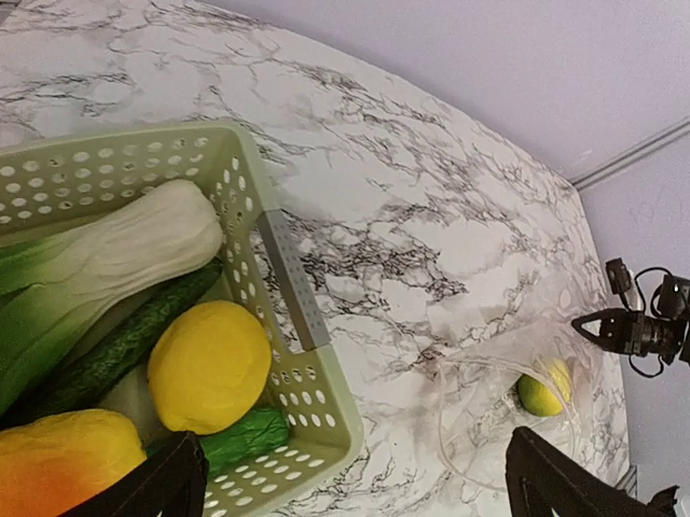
When the yellow lemon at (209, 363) is dragged toward the photo's centre, which side of it trails, left or right?
Answer: Left.
Does the pale green basket at (60, 182) appear somewhere other than left of the photo's centre?
Answer: No.
In which direction, right or left, would the yellow lemon travel across the frame if it were brought toward the middle?
Answer: Right.
